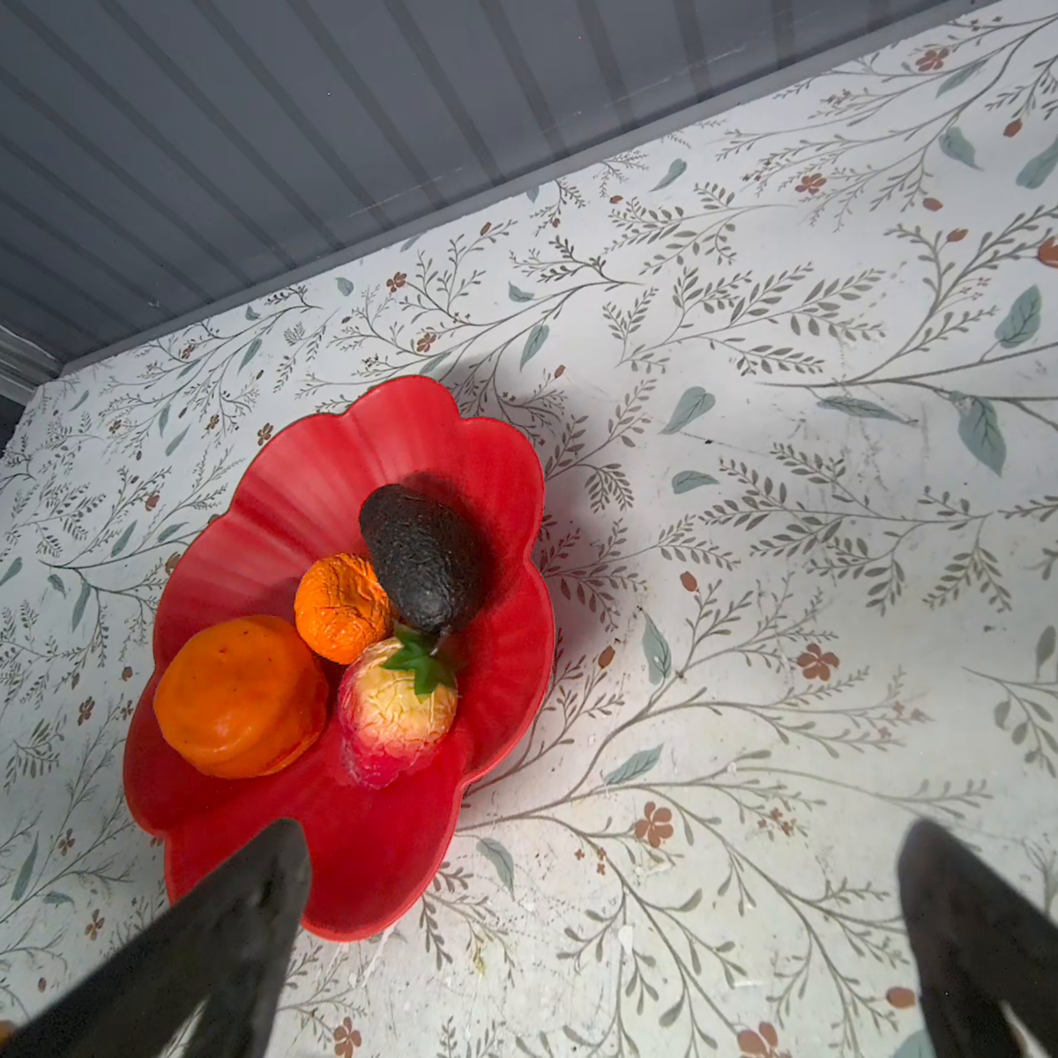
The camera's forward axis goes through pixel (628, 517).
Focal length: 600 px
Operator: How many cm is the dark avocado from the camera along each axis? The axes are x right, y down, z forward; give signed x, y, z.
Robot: (-8.4, 1.5, 27.9)
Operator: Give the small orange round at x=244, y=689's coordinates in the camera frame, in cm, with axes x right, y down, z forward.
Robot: (-16.9, 7.7, 27.8)
